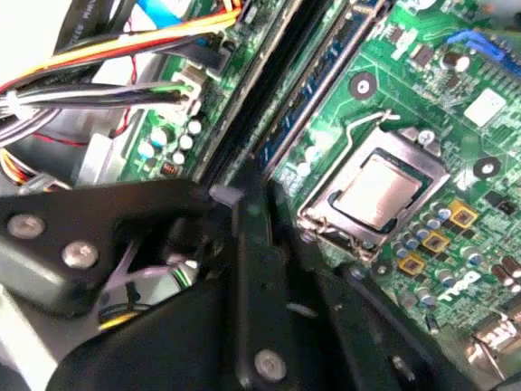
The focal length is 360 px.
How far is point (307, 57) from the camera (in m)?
0.15
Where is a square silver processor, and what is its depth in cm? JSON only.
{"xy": [381, 190], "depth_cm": 17.7}
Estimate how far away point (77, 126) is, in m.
0.20
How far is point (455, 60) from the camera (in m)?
0.14
